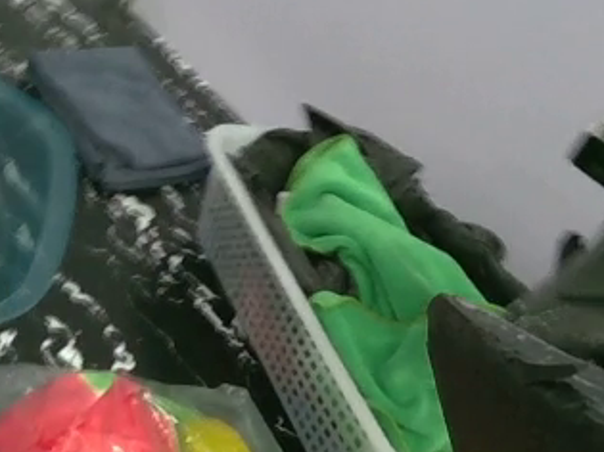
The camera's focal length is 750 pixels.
the point at (91,384) distance from lens: 40.5 cm
true distance the point at (91,384) to the point at (114,217): 27.1 cm
Distance (the point at (91,100), the point at (234,205)): 21.2 cm
d(the point at (374,22), the point at (484,133)): 17.4 cm
depth of the point at (91,100): 71.4 cm
the point at (374,22) camera range: 84.9 cm
closer to viewer the point at (413,169) vs the point at (234,205): the point at (234,205)
the point at (484,133) distance to camera: 82.3 cm
